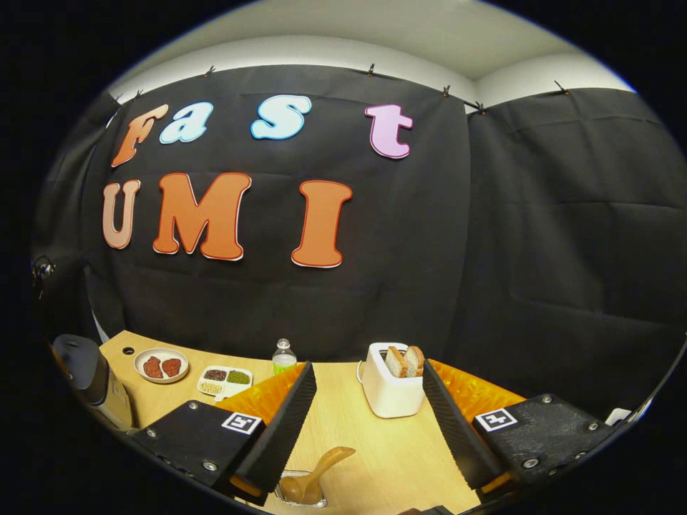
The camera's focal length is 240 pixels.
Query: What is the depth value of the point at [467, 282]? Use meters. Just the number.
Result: 0.803
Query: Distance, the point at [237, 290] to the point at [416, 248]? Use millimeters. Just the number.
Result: 641
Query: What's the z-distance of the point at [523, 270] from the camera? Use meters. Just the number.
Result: 0.593
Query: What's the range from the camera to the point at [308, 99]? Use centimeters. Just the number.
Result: 63.8
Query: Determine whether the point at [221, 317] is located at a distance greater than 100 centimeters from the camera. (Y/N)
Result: N
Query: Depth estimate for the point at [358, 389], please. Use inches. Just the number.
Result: 22.4
